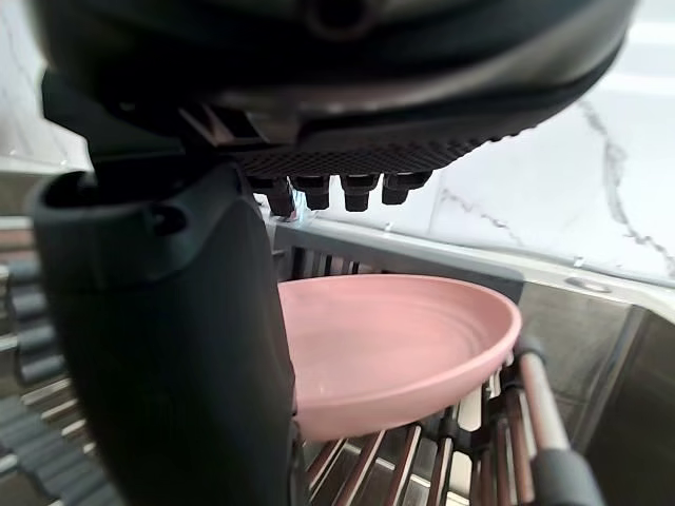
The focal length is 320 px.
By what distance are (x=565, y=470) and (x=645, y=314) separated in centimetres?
20.8

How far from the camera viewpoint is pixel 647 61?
0.291 m

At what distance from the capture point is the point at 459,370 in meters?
0.085

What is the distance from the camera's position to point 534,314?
225mm

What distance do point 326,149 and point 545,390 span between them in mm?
86

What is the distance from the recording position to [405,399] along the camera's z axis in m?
0.079

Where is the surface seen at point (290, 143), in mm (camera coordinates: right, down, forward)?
(-10, -22, 60)

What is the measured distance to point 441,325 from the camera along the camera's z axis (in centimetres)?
18.3

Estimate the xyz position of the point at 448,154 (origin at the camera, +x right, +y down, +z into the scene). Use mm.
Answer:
(23, -23, 70)

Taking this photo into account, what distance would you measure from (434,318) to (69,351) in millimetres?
176

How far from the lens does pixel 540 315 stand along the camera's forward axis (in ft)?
0.732

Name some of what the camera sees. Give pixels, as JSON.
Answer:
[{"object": "dish", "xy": [401, 338]}]

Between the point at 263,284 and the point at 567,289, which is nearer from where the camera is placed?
the point at 263,284

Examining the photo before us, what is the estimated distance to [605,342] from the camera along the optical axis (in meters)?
0.214

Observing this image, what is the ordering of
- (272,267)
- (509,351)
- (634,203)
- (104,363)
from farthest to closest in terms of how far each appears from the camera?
(634,203), (509,351), (272,267), (104,363)

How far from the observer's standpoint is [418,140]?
62mm

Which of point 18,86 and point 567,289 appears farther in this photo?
point 18,86

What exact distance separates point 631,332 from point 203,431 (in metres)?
0.268
